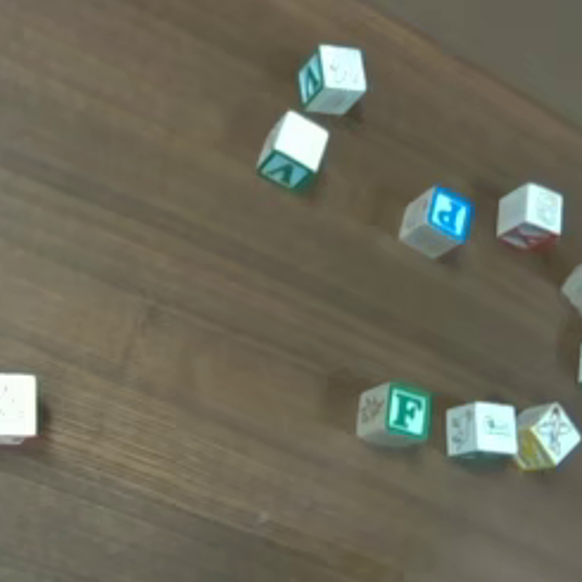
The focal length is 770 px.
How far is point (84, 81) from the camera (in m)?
0.456
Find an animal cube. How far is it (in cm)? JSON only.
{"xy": [395, 405], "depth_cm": 44.7}
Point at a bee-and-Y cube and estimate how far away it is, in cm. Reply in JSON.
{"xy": [533, 205], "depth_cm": 51.6}
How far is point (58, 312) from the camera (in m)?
0.421
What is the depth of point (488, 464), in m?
0.497
